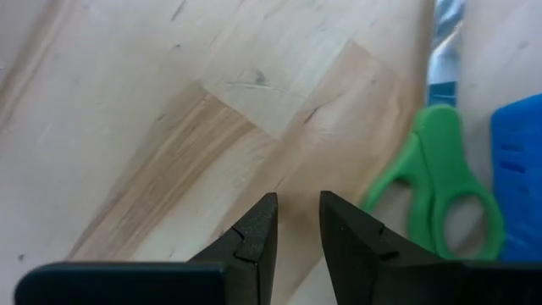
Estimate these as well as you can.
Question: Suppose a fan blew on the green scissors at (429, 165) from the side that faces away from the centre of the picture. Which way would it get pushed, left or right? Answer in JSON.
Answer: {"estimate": "left"}

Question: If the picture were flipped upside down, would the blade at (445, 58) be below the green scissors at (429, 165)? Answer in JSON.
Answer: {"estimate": "yes"}

